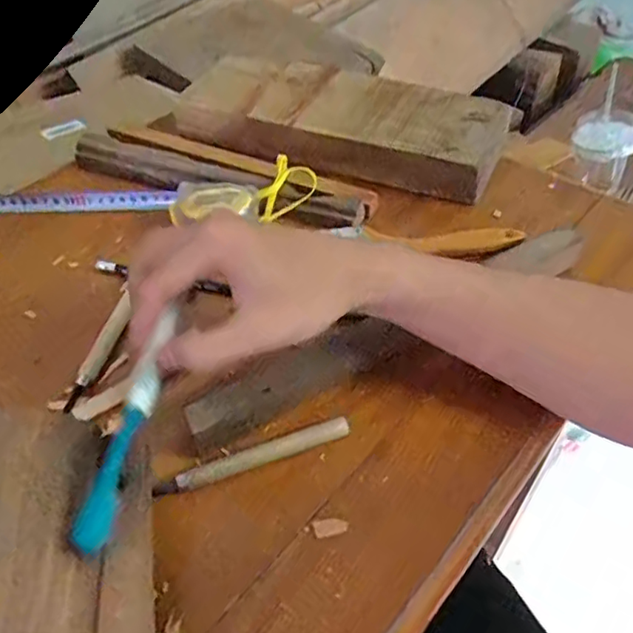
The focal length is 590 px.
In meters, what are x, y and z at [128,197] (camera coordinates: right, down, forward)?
(-0.161, -0.102, 0.505)

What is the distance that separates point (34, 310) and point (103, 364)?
0.100 metres

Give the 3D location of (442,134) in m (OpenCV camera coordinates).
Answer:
(0.107, -0.154, 0.500)

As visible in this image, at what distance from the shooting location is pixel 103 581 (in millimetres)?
258

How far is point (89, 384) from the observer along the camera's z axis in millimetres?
383

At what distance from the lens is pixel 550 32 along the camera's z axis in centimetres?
114.6

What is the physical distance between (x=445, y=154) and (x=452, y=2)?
2.681ft

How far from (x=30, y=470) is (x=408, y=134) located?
396mm

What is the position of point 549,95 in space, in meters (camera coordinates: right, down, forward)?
(0.517, -0.491, 1.306)

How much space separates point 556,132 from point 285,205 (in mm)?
715

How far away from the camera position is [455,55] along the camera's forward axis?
1270 mm

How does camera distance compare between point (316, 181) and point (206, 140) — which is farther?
point (206, 140)

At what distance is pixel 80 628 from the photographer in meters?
0.238

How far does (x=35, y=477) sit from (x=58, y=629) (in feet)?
0.217

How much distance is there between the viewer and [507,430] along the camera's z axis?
0.371 meters

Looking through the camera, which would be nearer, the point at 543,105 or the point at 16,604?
the point at 16,604

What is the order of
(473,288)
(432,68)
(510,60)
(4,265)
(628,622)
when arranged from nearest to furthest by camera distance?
(473,288) < (4,265) < (628,622) < (510,60) < (432,68)

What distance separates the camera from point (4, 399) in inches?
15.24

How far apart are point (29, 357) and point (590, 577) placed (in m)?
0.834

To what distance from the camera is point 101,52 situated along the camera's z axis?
973mm

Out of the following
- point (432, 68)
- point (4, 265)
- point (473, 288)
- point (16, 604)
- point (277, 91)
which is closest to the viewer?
point (16, 604)

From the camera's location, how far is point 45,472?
0.271 metres

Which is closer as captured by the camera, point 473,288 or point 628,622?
point 473,288
